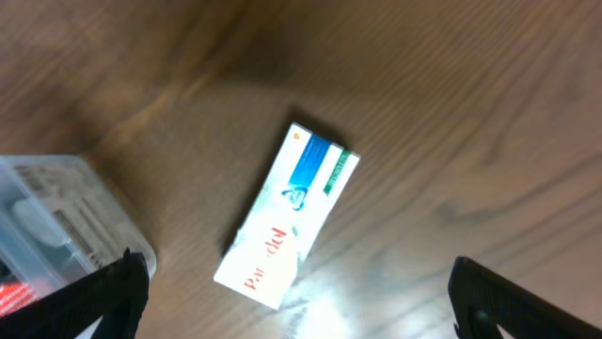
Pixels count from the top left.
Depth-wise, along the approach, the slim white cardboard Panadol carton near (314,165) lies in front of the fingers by 11.1 cm.
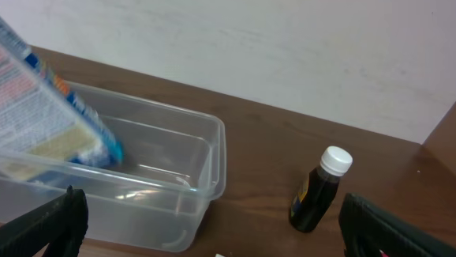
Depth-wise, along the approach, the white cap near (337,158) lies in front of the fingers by 16.4 cm.
